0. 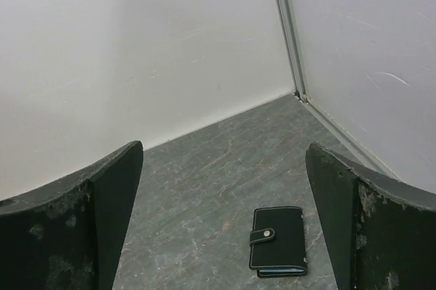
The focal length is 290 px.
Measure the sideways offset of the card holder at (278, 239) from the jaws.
Right: 7.9 centimetres.
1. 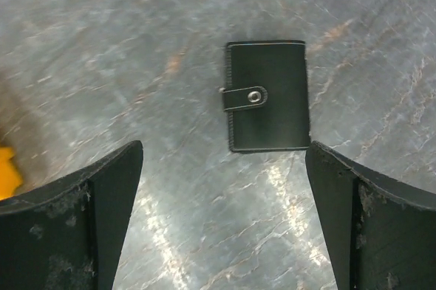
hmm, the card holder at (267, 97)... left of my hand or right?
Right.
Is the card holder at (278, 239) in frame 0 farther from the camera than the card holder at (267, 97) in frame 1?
Yes.
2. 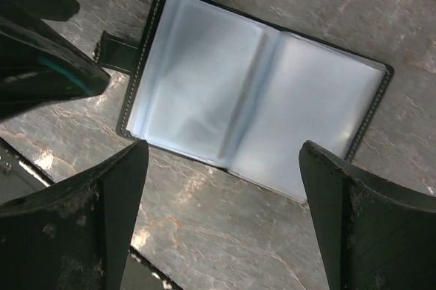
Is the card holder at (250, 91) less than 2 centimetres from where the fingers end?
No.
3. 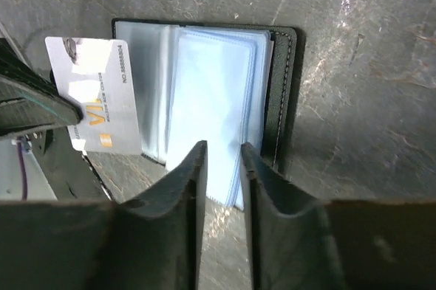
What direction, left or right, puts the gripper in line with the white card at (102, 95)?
Left.
